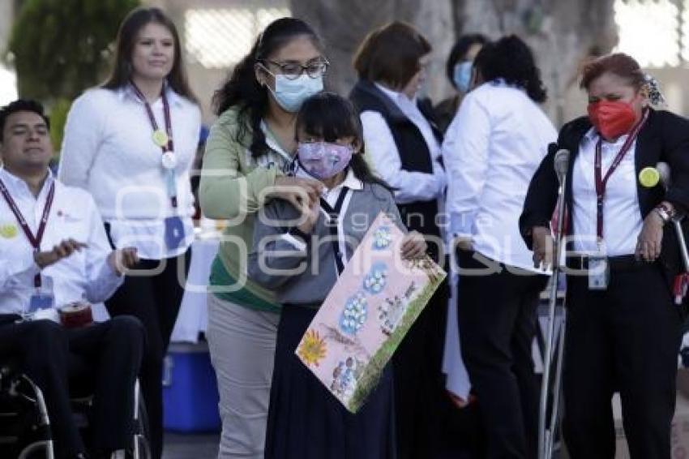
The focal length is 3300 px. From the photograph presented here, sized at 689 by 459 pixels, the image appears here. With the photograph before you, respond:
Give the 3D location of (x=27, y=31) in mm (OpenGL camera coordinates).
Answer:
(-2662, 1662, -27719)

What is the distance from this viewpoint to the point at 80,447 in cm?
1259

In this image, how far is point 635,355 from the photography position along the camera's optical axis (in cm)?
1209

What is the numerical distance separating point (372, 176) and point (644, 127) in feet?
4.40

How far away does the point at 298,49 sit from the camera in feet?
38.1

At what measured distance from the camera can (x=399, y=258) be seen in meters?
10.8

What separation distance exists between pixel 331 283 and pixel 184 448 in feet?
19.8

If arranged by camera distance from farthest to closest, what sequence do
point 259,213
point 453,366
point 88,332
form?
1. point 453,366
2. point 88,332
3. point 259,213

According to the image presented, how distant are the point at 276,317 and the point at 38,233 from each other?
7.44 feet

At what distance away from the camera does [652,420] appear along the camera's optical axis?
12.1m

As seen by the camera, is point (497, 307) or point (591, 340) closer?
point (591, 340)

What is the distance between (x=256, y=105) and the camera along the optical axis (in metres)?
11.8

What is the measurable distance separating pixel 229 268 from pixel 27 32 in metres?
16.3

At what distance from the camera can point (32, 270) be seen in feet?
44.5

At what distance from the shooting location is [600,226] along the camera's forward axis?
1212 centimetres

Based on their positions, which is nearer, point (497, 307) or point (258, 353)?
point (258, 353)

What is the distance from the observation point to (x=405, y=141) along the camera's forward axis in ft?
50.5

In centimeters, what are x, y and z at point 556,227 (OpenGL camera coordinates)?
(80, 1, -1244)

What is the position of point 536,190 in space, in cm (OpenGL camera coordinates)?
(75, 15, -1287)

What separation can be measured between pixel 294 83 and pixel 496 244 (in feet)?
11.4

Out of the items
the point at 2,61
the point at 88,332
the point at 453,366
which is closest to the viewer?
the point at 88,332

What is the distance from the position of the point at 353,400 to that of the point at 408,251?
1.70ft

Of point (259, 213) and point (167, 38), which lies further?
point (167, 38)
